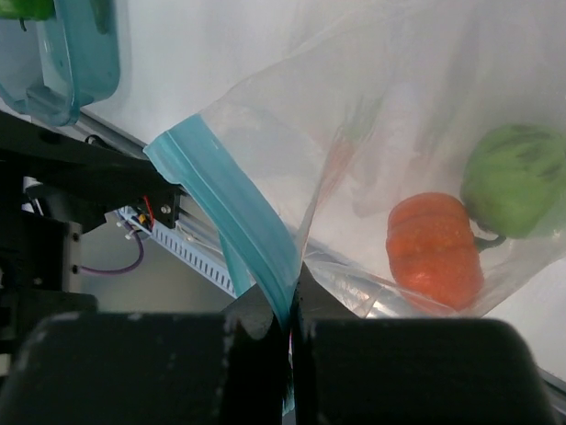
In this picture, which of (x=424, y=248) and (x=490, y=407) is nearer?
(x=490, y=407)

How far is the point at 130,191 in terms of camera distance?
0.731ft

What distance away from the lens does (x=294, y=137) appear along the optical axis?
35.0 cm

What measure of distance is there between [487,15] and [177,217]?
43.1 centimetres

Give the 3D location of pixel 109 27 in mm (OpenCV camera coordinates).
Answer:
(-224, -239, 468)

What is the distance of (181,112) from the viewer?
1.500 ft

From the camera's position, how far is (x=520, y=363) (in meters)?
0.031

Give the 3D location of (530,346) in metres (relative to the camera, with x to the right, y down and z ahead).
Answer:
(0.217, 0.117, 0.306)

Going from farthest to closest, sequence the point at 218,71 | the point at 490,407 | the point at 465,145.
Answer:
the point at 218,71, the point at 465,145, the point at 490,407

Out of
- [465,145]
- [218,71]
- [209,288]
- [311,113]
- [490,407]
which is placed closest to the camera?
[490,407]

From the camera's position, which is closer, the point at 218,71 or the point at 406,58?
the point at 406,58

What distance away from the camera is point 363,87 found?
31.3 centimetres

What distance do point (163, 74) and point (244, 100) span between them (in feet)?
0.496

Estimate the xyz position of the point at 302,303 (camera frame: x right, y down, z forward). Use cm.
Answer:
(0.5, 2.3, 9.2)

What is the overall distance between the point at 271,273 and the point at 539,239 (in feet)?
0.816

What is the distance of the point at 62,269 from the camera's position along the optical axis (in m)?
0.212

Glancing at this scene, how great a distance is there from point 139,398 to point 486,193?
0.274 meters

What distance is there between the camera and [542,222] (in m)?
0.237

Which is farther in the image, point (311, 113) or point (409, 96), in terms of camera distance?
point (311, 113)

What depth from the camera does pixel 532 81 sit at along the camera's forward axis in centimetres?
24.6

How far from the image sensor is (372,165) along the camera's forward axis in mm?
329

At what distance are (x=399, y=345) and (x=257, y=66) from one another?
378 millimetres

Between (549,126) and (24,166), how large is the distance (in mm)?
325
